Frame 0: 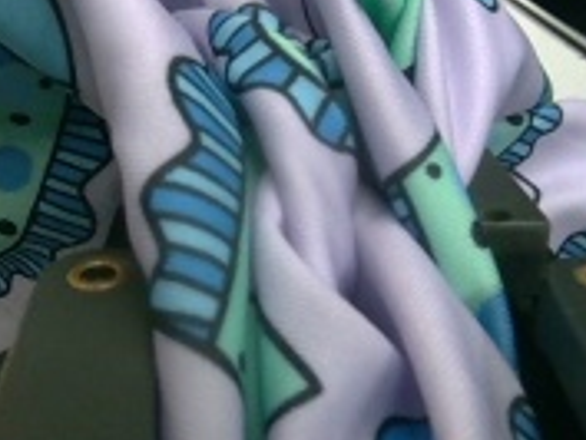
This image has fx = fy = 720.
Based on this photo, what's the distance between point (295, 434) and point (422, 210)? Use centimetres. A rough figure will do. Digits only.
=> 3
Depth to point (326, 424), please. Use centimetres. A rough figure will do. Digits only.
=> 7
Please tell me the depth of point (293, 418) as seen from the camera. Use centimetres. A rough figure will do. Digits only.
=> 7
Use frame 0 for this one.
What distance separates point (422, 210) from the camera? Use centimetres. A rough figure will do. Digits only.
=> 8
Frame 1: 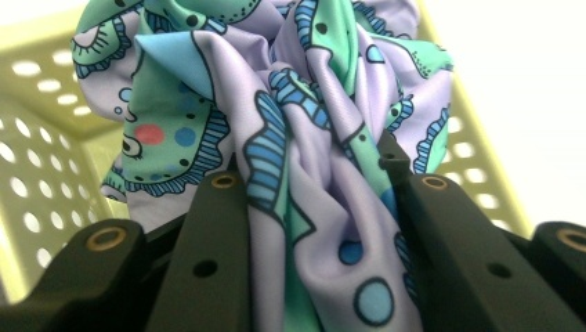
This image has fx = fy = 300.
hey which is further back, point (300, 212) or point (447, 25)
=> point (447, 25)
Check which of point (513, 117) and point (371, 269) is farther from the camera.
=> point (513, 117)
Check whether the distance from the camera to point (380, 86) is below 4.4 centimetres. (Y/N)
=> N
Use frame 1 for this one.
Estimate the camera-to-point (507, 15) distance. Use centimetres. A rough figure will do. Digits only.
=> 27
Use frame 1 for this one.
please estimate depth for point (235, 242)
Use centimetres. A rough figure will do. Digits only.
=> 6
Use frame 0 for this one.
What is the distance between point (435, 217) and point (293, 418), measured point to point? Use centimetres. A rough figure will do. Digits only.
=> 3
